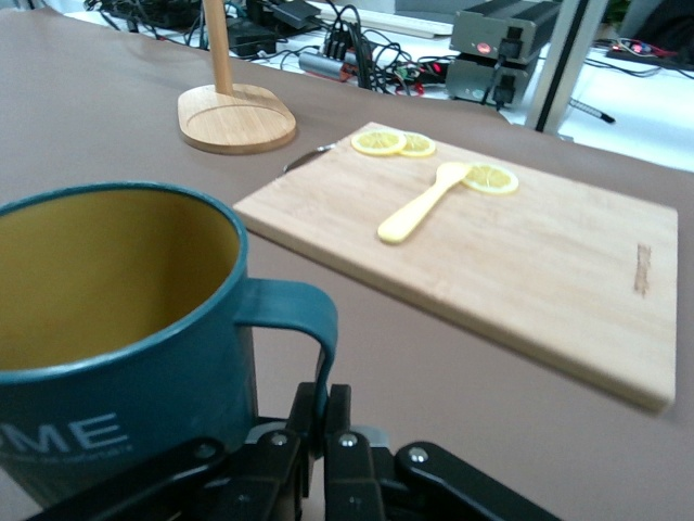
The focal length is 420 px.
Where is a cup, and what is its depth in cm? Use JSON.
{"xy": [131, 303], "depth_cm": 15.3}
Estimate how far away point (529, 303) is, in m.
0.282
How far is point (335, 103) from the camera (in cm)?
60.5
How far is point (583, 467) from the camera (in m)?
0.213
